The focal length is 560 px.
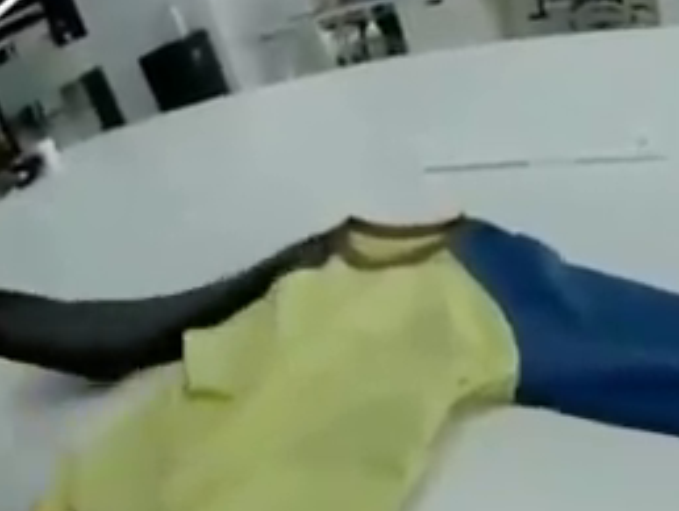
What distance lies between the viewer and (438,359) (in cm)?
37.0

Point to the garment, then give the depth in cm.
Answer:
[314, 412], 36.8 cm

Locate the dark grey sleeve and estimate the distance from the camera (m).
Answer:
[117, 327], 0.523 m

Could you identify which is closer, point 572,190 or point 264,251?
point 572,190

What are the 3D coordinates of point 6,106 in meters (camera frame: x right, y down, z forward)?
(-3.885, -1.750, 5.496)

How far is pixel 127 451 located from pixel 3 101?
6.604 metres

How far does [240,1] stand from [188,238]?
2.671 meters

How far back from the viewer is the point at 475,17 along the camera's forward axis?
231.8cm

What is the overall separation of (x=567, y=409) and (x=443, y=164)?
0.407 meters

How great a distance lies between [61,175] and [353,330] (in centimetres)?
132.6

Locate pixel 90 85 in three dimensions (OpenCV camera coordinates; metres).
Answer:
(-1.727, -1.177, 3.464)

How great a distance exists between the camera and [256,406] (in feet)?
1.241

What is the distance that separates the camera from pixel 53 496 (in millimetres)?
373

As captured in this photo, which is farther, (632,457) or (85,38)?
(85,38)

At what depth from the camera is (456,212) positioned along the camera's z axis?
1.841 feet

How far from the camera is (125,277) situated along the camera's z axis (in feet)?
2.295

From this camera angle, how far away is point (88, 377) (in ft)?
1.671

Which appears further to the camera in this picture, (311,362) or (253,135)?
(253,135)

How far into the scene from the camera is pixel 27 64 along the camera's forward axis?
5.341 metres
